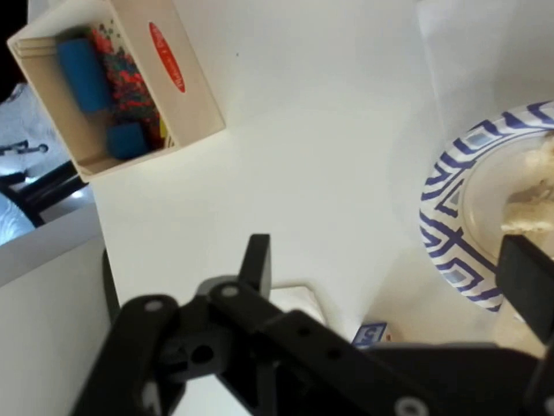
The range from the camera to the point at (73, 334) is 105.3 cm.
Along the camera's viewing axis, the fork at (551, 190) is 27.0 cm out.
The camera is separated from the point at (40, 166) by 177.6 cm.
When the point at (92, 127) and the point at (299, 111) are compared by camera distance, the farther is the point at (92, 127).
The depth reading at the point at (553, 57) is 24.1 cm.
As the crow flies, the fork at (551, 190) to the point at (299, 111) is 18.8 cm.
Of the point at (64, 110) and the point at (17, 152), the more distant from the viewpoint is the point at (17, 152).
